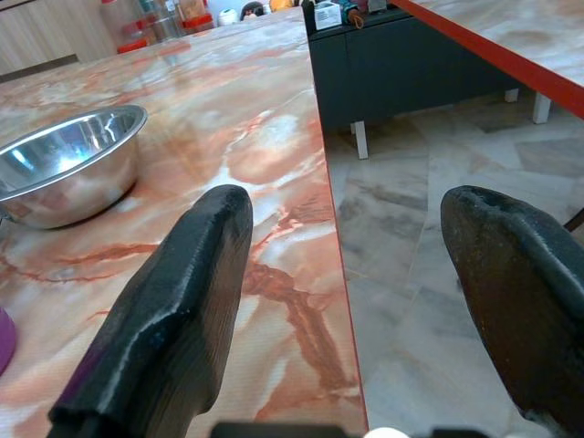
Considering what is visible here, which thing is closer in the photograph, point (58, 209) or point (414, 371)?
point (58, 209)

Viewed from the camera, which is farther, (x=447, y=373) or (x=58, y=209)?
(x=447, y=373)

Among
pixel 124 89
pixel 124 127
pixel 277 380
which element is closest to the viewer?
pixel 277 380

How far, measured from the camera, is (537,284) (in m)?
0.06

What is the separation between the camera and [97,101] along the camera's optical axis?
0.50 meters

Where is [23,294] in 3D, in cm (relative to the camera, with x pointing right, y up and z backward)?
(-13.6, -4.3, -18.8)

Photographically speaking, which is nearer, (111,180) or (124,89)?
(111,180)

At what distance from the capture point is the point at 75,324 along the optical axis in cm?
16.1

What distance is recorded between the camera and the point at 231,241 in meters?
0.07

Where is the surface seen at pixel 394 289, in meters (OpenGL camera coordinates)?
(0.319, -0.232, -1.087)

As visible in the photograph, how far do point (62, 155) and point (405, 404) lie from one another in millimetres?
833

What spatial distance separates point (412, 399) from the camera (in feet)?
2.66

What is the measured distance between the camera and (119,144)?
0.22 metres

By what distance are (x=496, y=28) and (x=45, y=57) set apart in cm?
132.3

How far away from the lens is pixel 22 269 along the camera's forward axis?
206 mm

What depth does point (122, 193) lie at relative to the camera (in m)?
0.24

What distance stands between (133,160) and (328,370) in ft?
0.62

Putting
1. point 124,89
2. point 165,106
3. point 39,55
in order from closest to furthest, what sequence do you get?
point 165,106 < point 124,89 < point 39,55

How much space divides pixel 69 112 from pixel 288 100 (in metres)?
0.33

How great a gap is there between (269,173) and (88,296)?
11.8 cm

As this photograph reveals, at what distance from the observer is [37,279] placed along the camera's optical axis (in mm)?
195

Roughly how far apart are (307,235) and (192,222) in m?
0.10

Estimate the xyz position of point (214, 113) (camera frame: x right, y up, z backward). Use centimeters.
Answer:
(-6.9, 9.2, -34.4)
